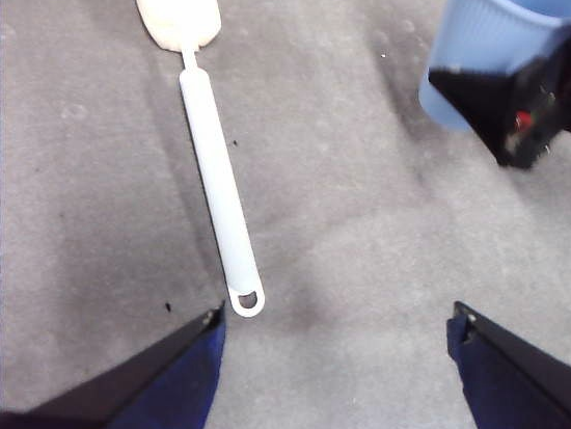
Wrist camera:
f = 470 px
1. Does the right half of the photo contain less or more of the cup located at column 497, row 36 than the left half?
More.
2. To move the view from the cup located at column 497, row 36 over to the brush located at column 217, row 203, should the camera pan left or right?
Left.
